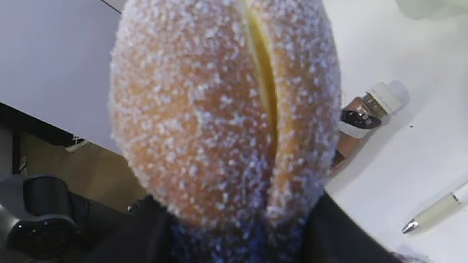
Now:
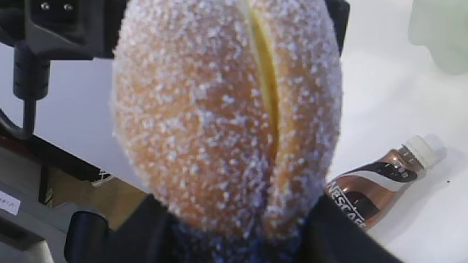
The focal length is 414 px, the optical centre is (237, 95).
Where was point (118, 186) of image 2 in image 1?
[92, 150]
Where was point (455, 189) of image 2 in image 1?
[418, 132]
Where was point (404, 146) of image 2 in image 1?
[368, 94]
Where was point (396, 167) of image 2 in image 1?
[360, 115]
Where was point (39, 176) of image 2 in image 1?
[10, 144]
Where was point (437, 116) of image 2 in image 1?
[401, 62]
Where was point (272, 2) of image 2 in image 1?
moved
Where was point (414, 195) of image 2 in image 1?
[378, 141]
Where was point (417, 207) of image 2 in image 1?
[381, 153]
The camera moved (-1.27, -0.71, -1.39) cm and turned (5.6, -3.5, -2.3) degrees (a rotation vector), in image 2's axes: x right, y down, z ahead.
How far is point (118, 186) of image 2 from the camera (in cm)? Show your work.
Same point in image 1: (92, 150)
Lens distortion: small
With the camera's turn undone = (92, 150) rotated by (-5.6, 3.5, 2.3) degrees = (115, 185)
Parallax in x = 115 − 118 = -3 px, too small to triangulate
Depth ≈ 267.5 cm
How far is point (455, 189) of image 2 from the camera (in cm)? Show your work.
Same point in image 1: (418, 132)
Lens distortion: small
With the camera's turn undone = (418, 132) rotated by (-5.6, 3.5, 2.3) degrees = (449, 183)
Parallax in x = 449 − 455 = -6 px, too small to triangulate
Depth ≈ 41.4 cm
